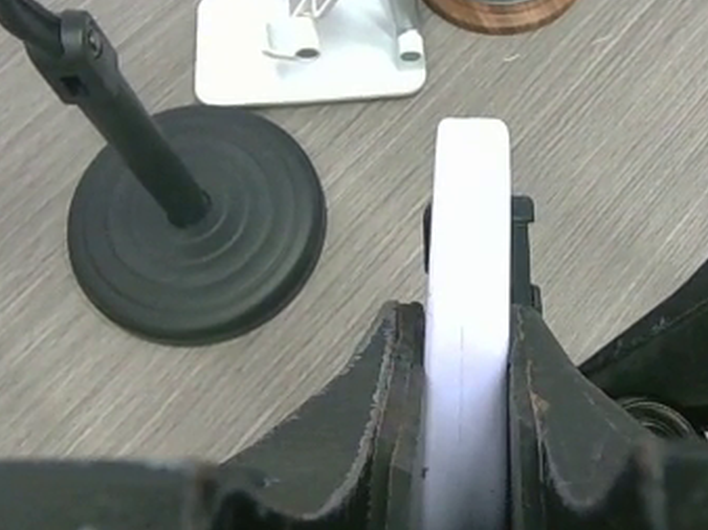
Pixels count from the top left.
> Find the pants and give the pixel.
not visible
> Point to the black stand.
<197, 221>
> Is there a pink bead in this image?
no
